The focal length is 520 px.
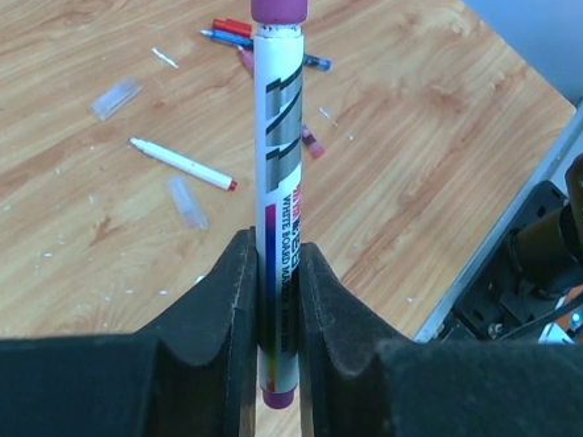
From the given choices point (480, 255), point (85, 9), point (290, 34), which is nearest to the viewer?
point (290, 34)

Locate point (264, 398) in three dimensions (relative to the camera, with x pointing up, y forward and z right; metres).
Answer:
(-0.046, 0.135, -0.007)

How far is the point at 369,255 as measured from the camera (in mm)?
408

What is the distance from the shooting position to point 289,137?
0.105 m

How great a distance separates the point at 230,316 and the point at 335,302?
2.0cm

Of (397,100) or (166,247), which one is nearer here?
(166,247)

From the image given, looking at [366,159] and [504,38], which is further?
[504,38]

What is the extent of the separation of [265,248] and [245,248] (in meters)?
0.018

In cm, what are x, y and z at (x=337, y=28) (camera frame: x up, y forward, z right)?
(19.0, 50.5, 4.5)

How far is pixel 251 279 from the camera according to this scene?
112 millimetres

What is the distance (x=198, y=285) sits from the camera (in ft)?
0.347

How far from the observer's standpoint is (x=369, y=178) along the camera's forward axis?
440mm

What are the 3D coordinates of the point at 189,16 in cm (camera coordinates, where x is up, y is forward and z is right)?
(17.6, 43.8, -9.0)

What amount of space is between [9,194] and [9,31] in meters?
0.135

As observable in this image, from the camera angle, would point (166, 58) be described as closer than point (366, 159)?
Yes

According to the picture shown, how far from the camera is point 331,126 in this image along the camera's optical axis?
44.8 cm

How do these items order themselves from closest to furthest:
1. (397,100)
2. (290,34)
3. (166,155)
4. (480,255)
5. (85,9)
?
(290,34), (166,155), (85,9), (480,255), (397,100)

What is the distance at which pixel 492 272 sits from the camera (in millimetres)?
436

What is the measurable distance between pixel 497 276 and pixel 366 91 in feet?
0.662

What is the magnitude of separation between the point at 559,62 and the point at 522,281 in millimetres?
355

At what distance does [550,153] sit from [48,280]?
49.8 cm

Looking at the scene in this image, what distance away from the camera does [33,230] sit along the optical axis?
0.320 m

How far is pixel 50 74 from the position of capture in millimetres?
366
